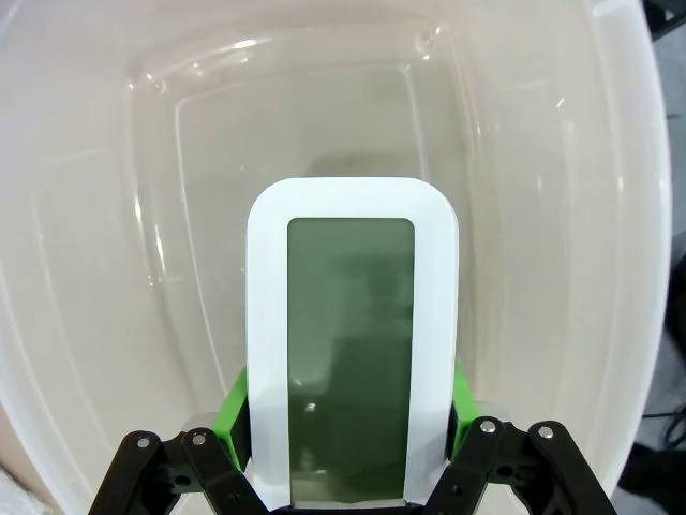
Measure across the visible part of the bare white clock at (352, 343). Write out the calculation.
True span: about 6.0 cm
Edges: (248, 343), (455, 343)
Span in the image = 455 - 248 = 207 px
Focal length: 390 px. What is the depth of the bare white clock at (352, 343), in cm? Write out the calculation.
Distance from the camera = focal length * true span / span in the image = 390 * 6.0 / 207 = 11.3 cm
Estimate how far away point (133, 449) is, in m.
0.09
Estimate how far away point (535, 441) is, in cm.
8.7
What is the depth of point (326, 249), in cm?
11.1
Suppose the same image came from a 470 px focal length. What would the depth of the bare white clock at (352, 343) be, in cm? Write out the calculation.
Distance from the camera = focal length * true span / span in the image = 470 * 6.0 / 207 = 13.6 cm
